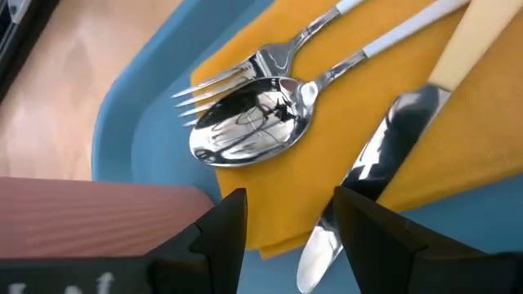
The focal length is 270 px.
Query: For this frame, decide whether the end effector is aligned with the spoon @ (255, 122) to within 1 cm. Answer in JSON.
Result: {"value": false}
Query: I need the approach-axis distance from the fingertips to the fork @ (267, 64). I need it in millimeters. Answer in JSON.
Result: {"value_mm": 34}
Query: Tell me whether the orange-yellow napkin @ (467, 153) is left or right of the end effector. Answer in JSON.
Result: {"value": "right"}
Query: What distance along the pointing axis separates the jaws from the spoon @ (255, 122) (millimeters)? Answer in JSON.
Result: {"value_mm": 23}
